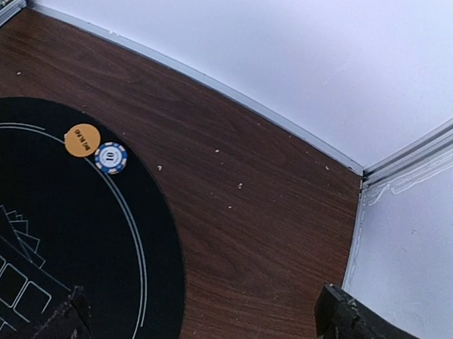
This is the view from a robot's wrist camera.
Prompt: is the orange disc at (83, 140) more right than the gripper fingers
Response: no

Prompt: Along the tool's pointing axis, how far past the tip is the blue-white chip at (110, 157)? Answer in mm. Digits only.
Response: 234

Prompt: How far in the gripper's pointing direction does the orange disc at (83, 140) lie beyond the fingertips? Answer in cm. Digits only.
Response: 25.5

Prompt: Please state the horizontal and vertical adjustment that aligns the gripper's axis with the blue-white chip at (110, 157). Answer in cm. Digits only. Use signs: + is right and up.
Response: [-11.4, -3.5]

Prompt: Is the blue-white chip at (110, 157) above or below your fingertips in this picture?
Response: above

